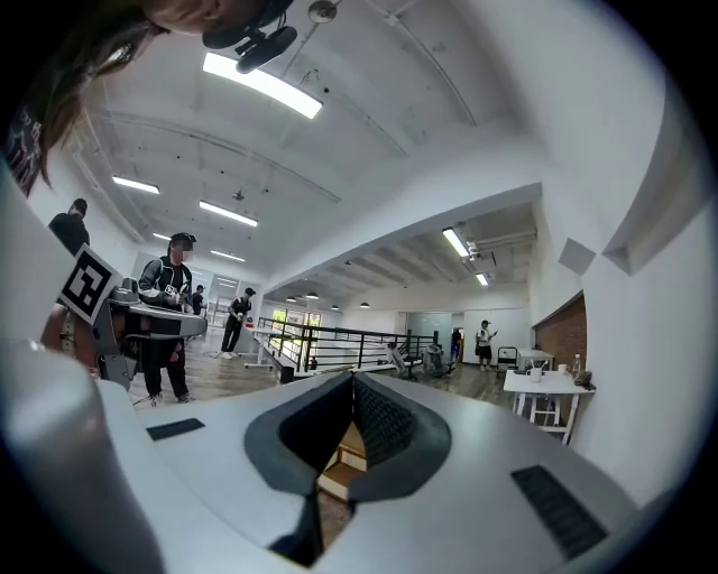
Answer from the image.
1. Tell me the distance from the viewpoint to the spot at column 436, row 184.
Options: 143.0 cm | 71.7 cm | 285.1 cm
143.0 cm
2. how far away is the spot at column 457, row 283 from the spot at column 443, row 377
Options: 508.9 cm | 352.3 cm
352.3 cm
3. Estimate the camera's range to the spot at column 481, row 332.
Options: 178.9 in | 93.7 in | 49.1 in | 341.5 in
178.9 in
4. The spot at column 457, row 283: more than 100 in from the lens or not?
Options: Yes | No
Yes
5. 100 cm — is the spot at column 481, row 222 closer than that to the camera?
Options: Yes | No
No
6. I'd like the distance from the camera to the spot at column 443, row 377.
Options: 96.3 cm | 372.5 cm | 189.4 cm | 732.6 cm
372.5 cm
